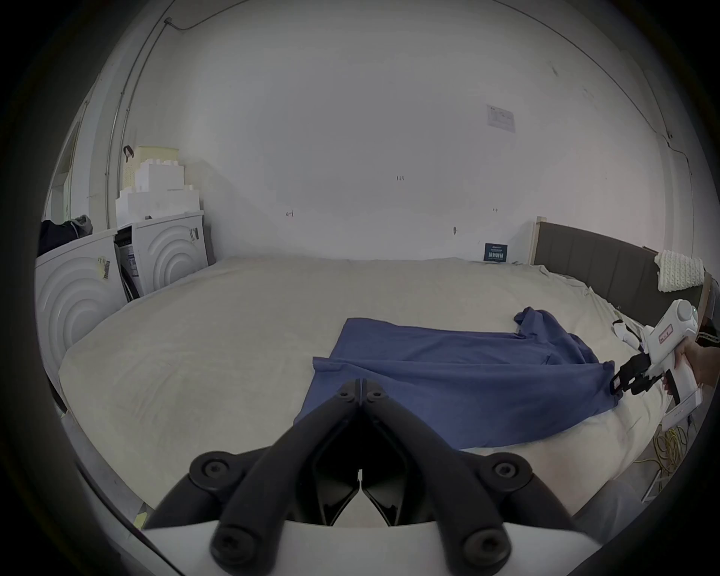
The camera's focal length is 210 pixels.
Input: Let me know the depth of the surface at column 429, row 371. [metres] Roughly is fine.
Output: about 0.34 m
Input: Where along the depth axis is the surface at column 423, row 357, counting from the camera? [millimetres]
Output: about 385 mm
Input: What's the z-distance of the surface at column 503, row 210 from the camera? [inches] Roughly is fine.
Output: about 42 in
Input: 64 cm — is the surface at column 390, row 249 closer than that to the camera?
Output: no
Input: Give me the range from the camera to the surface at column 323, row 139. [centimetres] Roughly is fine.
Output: about 100 cm
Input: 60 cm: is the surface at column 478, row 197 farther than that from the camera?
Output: yes
